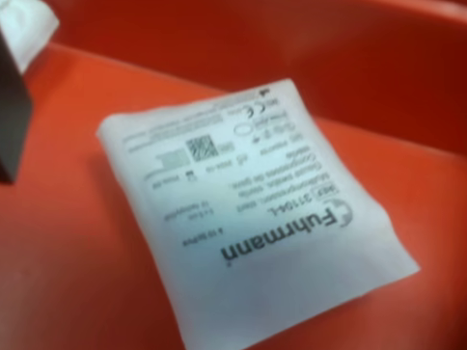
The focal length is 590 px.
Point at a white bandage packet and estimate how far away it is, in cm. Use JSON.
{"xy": [264, 234], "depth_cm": 17.0}
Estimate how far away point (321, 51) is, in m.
0.201
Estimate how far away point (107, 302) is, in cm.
18.4
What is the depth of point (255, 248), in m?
0.167
